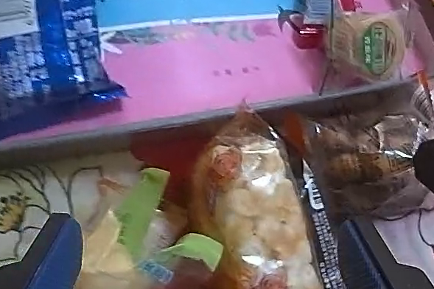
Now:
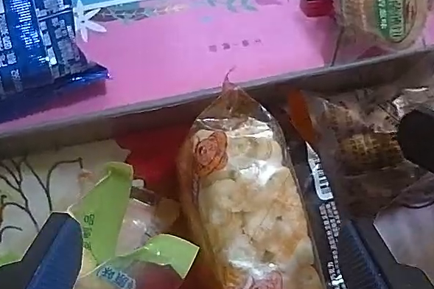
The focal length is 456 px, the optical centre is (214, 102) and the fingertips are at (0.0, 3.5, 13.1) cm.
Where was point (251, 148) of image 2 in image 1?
[261, 162]
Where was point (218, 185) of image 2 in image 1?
[234, 193]
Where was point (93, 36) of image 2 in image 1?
[109, 57]
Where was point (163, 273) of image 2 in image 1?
[196, 266]
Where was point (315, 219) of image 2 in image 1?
[310, 225]
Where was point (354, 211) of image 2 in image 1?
[343, 219]
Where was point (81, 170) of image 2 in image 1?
[101, 177]
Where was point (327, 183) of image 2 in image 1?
[319, 195]
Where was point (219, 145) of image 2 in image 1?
[235, 159]
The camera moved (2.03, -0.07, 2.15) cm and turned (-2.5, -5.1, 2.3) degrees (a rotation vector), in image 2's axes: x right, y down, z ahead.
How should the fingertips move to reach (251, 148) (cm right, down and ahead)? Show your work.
Match in image 1: (261, 162)
Lens distortion: small
Without the rotation = (261, 162) rotated by (2.5, 5.1, -2.3) degrees = (304, 140)
Parallax in x = 304 − 251 = 53 px
Pixels from centre = 304 − 214 = 90 px
Depth = (focal length × move right − pixels from centre × move ahead) ÷ parallax = (456 × 2.03 − 90 × 2.15) ÷ 53 = (925.68 − 193.5) ÷ 53 = 732.18 ÷ 53 = 13.8 cm
Right of the camera = (x − centre x) × depth ÷ focal length = (251 − 214) × 13.8 ÷ 456 = 1.1 cm
Down from the camera = (y − centre y) × depth ÷ focal length = (148 − 102) × 13.8 ÷ 456 = 1.4 cm
From the fingertips = (right, down, depth) − fingertips = (1.1, 1.4, 13.8) − (0.0, 3.5, 13.1) = (1.1, -2.1, 0.7) cm
Is that point where the fingertips would close? no
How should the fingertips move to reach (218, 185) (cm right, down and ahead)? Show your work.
Match in image 1: (234, 193)
Lens distortion: small
Without the rotation = (234, 193) rotated by (2.5, 5.1, -2.3) degrees = (278, 171)
Parallax in x = 278 − 218 = 60 px
Pixels from centre = 278 − 214 = 64 px
Depth = (focal length × move right − pixels from centre × move ahead) ÷ parallax = (456 × 2.03 − 64 × 2.15) ÷ 60 = (925.68 − 137.6) ÷ 60 = 788.08 ÷ 60 = 13.1 cm
Right of the camera = (x − centre x) × depth ÷ focal length = (218 − 214) × 13.1 ÷ 456 = 0.1 cm
Down from the camera = (y − centre y) × depth ÷ focal length = (185 − 102) × 13.1 ÷ 456 = 2.4 cm
From the fingertips = (right, down, depth) − fingertips = (0.1, 2.4, 13.1) − (0.0, 3.5, 13.1) = (0.1, -1.1, 0.0) cm
Is that point where the fingertips would close? maybe
